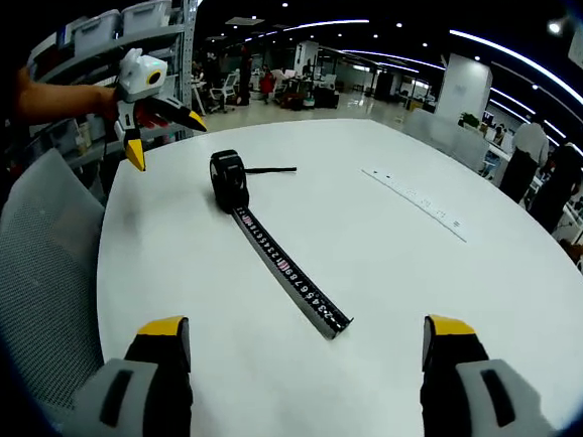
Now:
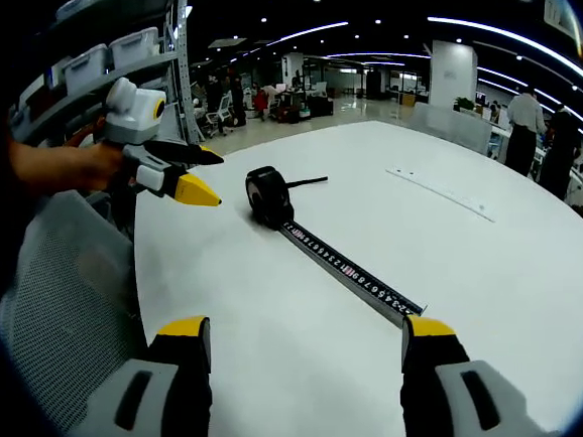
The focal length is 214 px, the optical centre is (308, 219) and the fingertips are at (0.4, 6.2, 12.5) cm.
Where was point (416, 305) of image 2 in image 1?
[343, 314]
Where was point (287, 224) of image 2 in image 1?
[241, 209]
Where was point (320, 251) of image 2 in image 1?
[262, 240]
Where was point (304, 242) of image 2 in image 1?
[250, 229]
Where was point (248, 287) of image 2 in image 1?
[188, 265]
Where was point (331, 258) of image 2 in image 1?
[270, 249]
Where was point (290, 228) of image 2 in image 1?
[242, 213]
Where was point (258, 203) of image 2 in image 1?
[216, 185]
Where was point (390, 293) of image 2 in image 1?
[319, 296]
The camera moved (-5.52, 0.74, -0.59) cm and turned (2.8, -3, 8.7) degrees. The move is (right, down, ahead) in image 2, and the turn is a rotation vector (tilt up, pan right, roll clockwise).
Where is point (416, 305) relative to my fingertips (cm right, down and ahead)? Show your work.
Match in image 1: (343, 314)
Lens distortion: too large to triangulate
Depth by eye: about 19.7 cm
Right of the camera: about 11.6 cm
Down from the camera: about 9.3 cm
Offset = (right, down, depth) - fingertips = (11.6, 9.3, 19.7) - (0.4, 6.2, 12.5) = (11.2, 3.1, 7.2) cm
Is that point where the fingertips would close? no
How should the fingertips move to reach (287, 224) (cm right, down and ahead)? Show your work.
Match in image 1: (241, 209)
Lens distortion: too large to triangulate
Depth by eye: about 32.9 cm
Right of the camera = (x - centre x) * depth / focal length = (287 - 308) * 32.9 / 214 = -3.2 cm
Down from the camera = (y - centre y) * depth / focal length = (224 - 219) * 32.9 / 214 = 0.8 cm
Offset = (right, down, depth) - fingertips = (-3.2, 0.8, 32.9) - (0.4, 6.2, 12.5) = (-3.6, -5.4, 20.4) cm
Is that point where the fingertips would close? no
